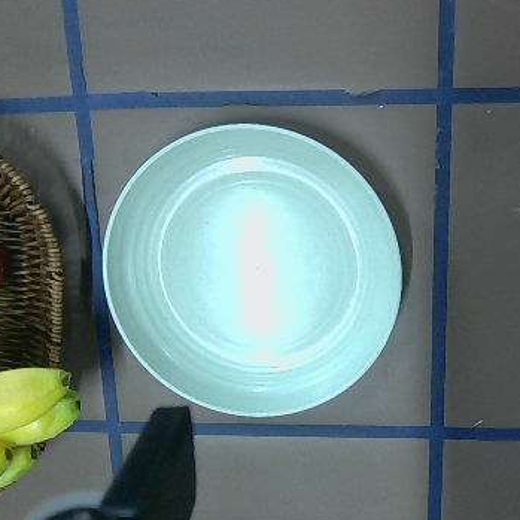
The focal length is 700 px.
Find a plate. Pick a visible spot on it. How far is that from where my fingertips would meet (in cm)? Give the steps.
Where the fingertips would meet: pixel (401, 418), depth ≈ 15.9 cm
Plate: pixel (252, 262), depth ≈ 47.1 cm
Forward = object depth − fingertip depth = 47.1 − 15.9 = 31.2 cm
Right of the fingertips ≈ -7.8 cm
Down from the fingertips ≈ -3.0 cm
Total distance = √(forward² + right² + down²) = √(31.2² + (-7.8)² + (-3.0)²) = 32.3 cm
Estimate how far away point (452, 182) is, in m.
0.457
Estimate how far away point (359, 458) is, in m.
0.511
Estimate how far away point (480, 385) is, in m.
0.491
